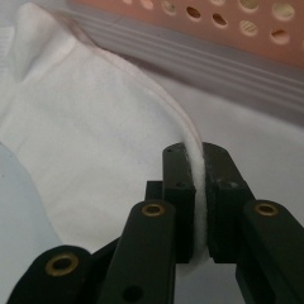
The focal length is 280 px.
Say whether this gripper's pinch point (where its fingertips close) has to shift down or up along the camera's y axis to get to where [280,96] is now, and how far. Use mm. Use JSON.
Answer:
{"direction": "up", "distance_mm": 35}

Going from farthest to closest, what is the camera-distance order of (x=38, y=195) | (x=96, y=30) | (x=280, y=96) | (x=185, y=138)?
(x=96, y=30) > (x=38, y=195) > (x=280, y=96) > (x=185, y=138)

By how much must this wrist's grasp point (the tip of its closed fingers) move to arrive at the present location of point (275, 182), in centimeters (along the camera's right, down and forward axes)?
(4.2, 0.8, 1.4)

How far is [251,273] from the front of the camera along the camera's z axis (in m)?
0.07

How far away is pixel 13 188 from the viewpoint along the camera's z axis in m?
0.17

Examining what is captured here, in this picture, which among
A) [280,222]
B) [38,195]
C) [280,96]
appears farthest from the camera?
[38,195]

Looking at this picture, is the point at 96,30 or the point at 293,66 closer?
the point at 293,66

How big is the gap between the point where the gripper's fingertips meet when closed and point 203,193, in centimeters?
2.5

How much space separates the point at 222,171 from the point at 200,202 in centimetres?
1.2

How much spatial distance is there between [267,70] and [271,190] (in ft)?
0.21

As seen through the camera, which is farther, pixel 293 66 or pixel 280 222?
pixel 293 66

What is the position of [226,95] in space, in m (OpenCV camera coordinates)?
(0.040, -0.031, 0.146)

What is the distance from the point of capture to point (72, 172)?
0.15 meters

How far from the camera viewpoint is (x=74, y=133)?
15.7cm

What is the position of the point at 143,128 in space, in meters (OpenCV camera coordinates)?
(-0.004, -0.011, 0.129)

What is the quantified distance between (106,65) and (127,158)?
0.195ft

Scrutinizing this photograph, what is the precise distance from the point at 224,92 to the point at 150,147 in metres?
0.06

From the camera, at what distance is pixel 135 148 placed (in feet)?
0.42

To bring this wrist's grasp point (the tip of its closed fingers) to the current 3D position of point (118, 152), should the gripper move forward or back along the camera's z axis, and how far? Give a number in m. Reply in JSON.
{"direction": "forward", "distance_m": 0.023}

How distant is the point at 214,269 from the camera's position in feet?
0.40

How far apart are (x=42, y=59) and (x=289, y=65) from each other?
0.15m

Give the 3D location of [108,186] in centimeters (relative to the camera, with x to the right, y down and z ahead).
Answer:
(-2.0, 1.6, 13.0)

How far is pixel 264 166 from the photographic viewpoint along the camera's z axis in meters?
0.13

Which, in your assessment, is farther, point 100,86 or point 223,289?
point 100,86

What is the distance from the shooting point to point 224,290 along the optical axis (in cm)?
11.9

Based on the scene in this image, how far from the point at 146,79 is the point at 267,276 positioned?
0.11 metres

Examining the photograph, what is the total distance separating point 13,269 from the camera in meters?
0.16
